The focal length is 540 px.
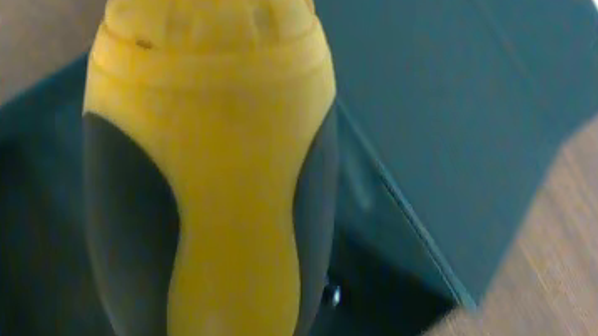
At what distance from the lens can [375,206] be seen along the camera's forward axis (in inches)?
11.39

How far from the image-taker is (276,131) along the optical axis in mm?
61

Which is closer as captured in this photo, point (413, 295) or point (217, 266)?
point (217, 266)

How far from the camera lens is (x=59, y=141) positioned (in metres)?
0.28

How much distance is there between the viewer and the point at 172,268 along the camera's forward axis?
6.3cm

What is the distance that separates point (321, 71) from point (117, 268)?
0.114ft

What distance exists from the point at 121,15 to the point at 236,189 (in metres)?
0.02

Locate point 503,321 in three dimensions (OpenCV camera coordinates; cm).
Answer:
(13.1, 10.0, 37.7)

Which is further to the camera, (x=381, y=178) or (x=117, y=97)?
(x=381, y=178)

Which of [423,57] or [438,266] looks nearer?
[438,266]

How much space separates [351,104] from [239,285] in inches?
7.96

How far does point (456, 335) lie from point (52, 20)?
313mm

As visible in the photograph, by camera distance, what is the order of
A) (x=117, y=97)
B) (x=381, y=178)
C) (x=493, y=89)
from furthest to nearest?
(x=493, y=89) → (x=381, y=178) → (x=117, y=97)

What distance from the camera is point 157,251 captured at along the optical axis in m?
0.06

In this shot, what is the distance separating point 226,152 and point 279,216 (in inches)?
0.41

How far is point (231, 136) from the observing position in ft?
0.20

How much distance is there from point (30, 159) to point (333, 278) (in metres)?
0.19

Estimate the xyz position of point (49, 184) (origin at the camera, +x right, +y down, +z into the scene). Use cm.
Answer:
(-13.6, 0.9, 28.0)

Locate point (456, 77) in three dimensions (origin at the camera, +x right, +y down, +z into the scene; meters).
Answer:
(0.089, -0.052, 0.331)

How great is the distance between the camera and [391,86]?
0.936 feet

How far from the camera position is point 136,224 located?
2.46 inches

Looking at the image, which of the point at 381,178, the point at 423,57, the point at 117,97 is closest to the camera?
the point at 117,97

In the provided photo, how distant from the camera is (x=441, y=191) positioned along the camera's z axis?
284 mm
